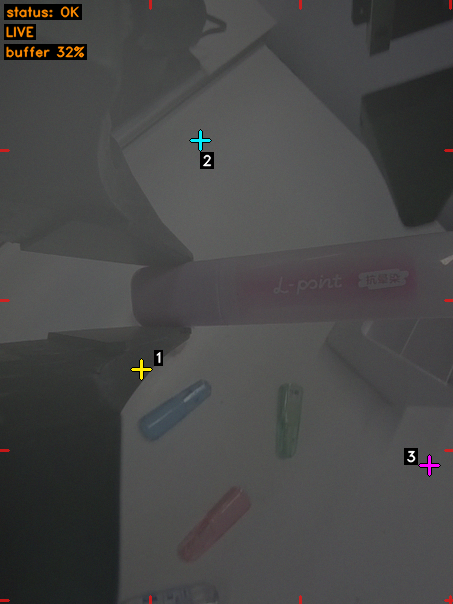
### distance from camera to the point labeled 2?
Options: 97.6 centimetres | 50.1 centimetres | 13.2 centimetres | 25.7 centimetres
50.1 centimetres

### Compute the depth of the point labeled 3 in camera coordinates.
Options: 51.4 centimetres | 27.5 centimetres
51.4 centimetres

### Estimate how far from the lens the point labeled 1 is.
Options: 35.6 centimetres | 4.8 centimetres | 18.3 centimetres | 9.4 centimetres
9.4 centimetres

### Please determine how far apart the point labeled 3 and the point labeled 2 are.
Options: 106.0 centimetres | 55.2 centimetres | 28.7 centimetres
55.2 centimetres

